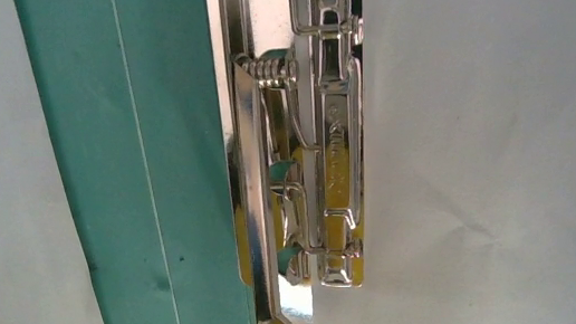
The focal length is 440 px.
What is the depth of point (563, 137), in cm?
9.3
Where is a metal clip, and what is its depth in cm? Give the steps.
Pixel: (295, 156)
Edge pixels: (225, 143), (360, 126)
Span in the image = sqrt((360 - 225)^2 + (143 - 126)^2) = 136 px
Physical span ≈ 2.9 cm
Distance = focal length * physical span / span in the image = 440 * 2.9 / 136 = 9.4 cm
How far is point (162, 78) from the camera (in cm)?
9.6
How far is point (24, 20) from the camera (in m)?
0.09
